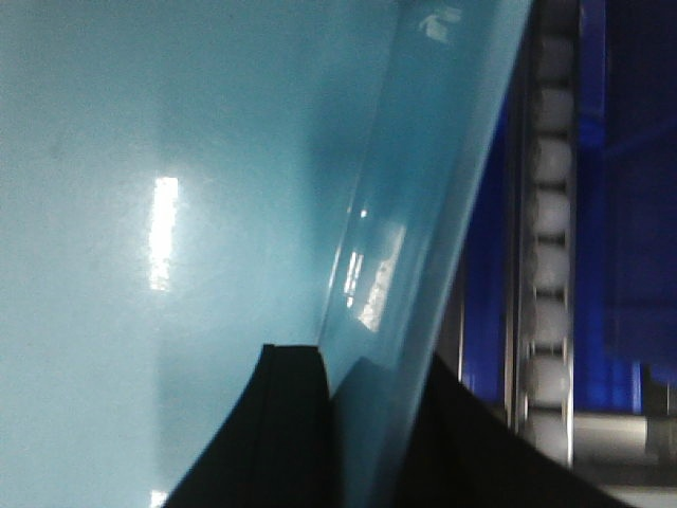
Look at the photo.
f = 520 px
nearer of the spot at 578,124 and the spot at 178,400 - the spot at 178,400
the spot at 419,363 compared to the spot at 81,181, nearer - the spot at 419,363
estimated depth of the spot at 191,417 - 8 inches
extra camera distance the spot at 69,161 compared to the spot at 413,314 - 4 inches
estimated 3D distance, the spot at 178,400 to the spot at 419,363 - 6 inches
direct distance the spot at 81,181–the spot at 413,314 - 6 inches
